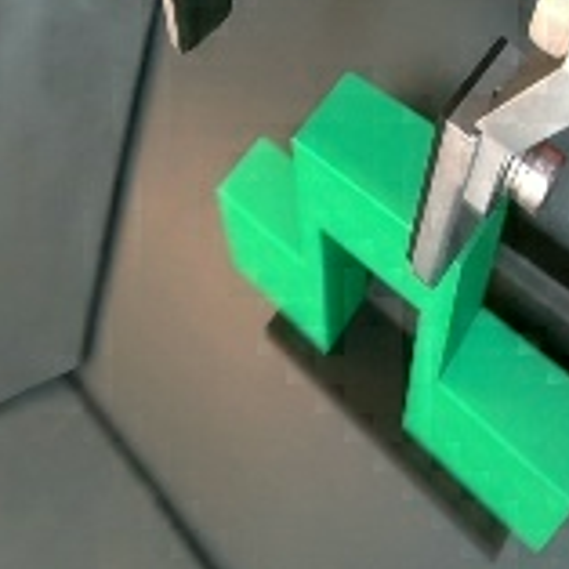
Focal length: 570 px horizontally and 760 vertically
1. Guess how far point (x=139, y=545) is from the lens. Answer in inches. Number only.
14.6
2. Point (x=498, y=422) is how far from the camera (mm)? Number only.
194
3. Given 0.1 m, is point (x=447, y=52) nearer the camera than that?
No
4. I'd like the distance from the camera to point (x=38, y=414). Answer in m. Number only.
0.414
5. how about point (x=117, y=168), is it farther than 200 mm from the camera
Yes
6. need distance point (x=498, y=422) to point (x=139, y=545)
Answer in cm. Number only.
25.9
